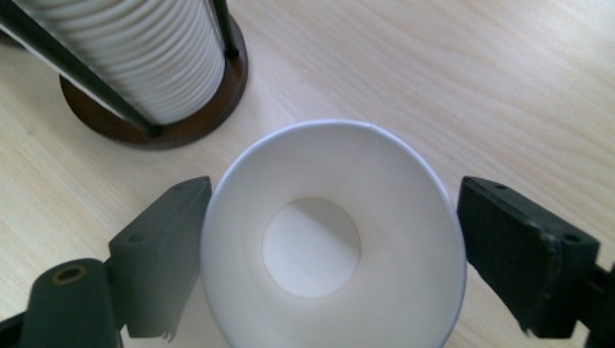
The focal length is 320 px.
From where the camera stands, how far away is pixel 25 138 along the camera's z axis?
18.0 cm

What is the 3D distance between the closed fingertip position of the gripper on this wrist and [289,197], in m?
0.060

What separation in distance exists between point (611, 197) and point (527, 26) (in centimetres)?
12.5

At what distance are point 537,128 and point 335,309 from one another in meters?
0.174

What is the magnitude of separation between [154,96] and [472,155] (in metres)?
0.181

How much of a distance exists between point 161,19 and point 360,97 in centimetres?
12.2

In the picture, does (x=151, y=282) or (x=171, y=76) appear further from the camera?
(x=171, y=76)

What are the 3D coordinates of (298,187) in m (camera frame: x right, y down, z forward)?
(-0.004, 0.007, 0.160)

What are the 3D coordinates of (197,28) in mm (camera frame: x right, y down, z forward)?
(-47, -62, 135)

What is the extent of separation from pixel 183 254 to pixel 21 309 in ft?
0.503

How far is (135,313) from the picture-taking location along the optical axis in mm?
64

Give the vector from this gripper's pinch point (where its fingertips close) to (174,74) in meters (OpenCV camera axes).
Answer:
(-0.068, -0.051, 0.028)

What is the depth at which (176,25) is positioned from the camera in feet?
0.394

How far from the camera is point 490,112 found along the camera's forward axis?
20.2 centimetres

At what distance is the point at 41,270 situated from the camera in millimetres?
165

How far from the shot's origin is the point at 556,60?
213mm

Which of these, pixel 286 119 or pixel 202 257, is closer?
pixel 202 257

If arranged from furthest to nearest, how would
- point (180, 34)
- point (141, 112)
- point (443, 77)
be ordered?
point (443, 77) > point (141, 112) > point (180, 34)

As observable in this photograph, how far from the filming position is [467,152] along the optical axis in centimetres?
19.4

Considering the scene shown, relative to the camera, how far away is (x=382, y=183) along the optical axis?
0.396 feet

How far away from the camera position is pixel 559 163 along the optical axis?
7.74 inches

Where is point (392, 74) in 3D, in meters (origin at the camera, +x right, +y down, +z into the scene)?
(0.055, -0.064, 0.203)

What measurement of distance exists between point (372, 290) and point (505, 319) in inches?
3.62

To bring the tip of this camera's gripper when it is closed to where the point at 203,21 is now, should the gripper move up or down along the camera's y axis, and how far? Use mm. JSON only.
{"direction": "up", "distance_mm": 74}

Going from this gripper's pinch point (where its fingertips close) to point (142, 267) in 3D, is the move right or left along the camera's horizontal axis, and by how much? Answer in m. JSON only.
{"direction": "left", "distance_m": 0.041}

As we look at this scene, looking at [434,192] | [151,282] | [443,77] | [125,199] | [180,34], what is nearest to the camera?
[151,282]
